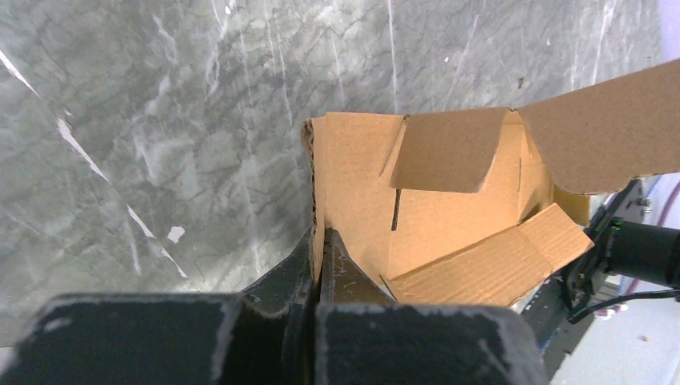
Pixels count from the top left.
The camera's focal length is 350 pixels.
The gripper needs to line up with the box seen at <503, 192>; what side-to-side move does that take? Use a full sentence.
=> The lateral move that lines the hand up with the box seen at <503, 192> is 12.8 centimetres right.
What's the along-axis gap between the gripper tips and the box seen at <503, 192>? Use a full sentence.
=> Moving straight along its axis, the tool tip reaches the level of the box seen at <503, 192> after 8.3 centimetres.
